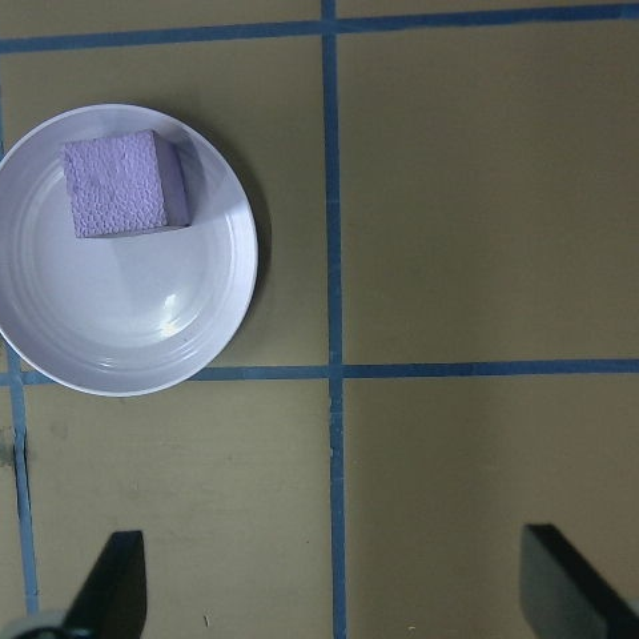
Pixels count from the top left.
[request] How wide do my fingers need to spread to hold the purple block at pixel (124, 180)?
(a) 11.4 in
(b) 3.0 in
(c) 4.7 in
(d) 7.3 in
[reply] (b) 3.0 in
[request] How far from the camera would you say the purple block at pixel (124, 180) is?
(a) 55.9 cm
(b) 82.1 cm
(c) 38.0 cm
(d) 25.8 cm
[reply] (c) 38.0 cm
